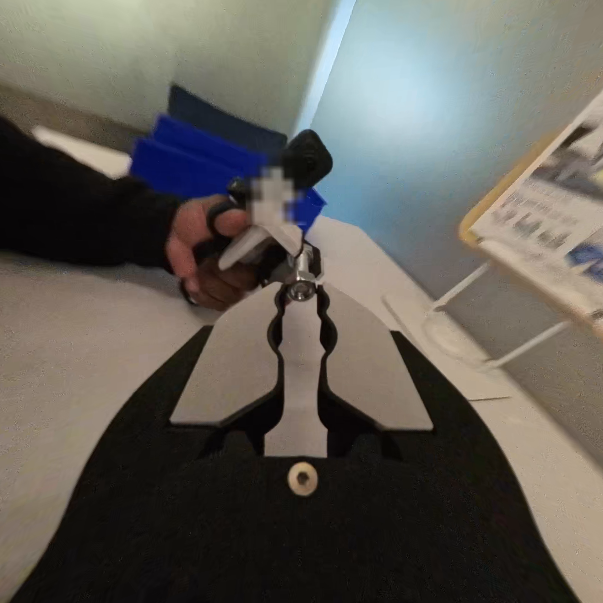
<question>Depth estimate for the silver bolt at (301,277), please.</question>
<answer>Approximately 13.8 centimeters</answer>
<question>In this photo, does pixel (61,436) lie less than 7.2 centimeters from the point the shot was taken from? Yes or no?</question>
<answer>No</answer>
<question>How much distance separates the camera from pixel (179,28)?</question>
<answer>Approximately 89.5 centimeters</answer>
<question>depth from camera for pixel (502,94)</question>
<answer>Approximately 50.4 centimeters</answer>
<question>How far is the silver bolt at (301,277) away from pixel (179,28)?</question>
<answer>Approximately 129.0 centimeters</answer>
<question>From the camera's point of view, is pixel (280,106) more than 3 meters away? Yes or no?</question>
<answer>No</answer>
